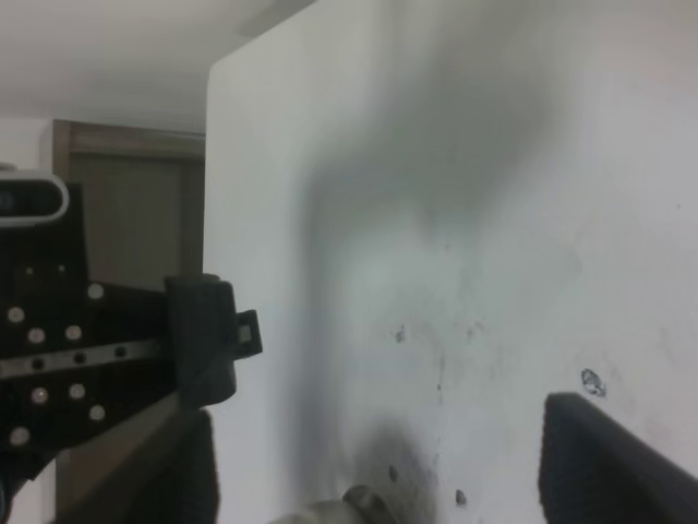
Which has more distance from the camera: the point at (678,302) or the point at (478,145)?
=> the point at (478,145)
What's the z-distance of the point at (86,295) from the camera?
=> 26.4 cm
Who's closer to the camera, the point at (323,195) or the point at (39,52)?
=> the point at (323,195)
